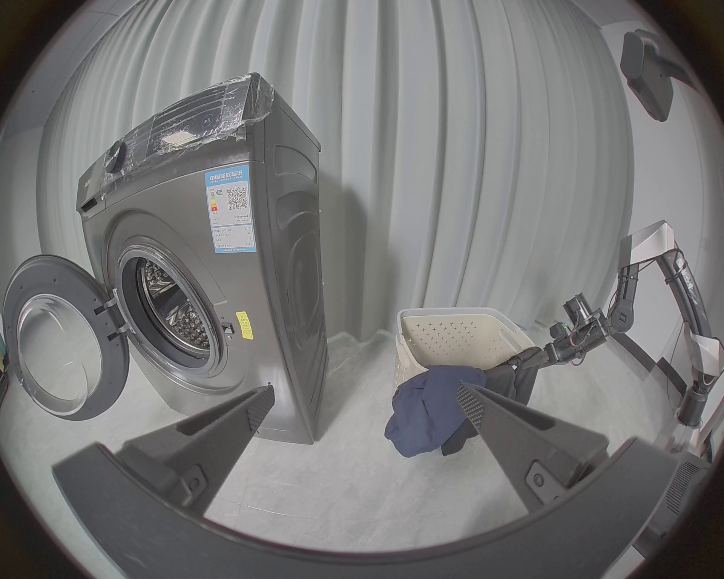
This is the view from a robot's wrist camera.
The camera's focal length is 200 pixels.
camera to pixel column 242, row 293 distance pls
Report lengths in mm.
Approx. 268mm.
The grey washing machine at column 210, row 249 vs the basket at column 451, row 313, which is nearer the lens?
The grey washing machine.
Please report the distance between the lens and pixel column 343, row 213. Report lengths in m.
Approx. 0.782m.
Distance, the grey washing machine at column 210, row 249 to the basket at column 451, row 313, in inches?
Approx. 26.4in.
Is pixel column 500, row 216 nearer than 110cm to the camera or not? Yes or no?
Yes.
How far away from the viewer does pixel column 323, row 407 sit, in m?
Approx. 0.648m.
